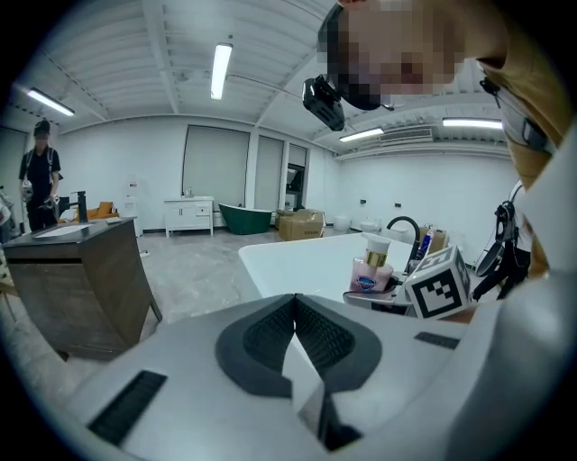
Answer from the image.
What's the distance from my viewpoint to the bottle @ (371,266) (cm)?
19.9
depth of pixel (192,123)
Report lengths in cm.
229.3
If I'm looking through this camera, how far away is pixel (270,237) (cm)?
299.6
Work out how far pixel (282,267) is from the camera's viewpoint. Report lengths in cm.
64.5
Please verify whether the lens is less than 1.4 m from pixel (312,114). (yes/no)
No.
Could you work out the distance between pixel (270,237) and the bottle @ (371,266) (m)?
2.864
